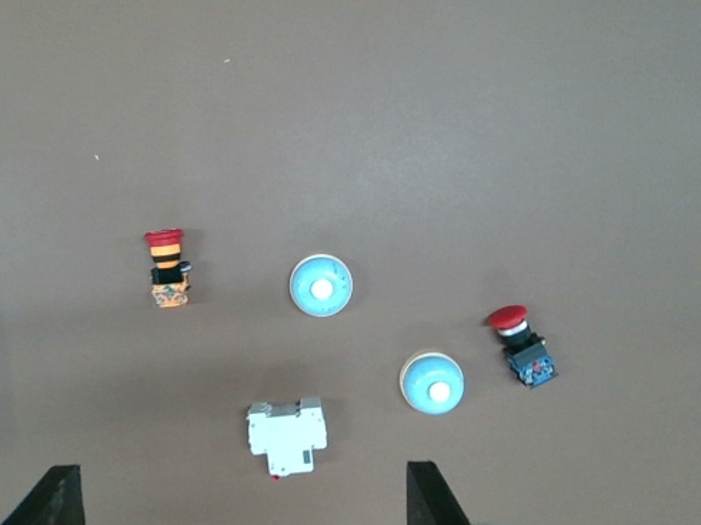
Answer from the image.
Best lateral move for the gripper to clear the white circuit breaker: left.
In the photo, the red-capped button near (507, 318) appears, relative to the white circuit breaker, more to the right.
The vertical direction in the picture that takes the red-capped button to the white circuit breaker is down.
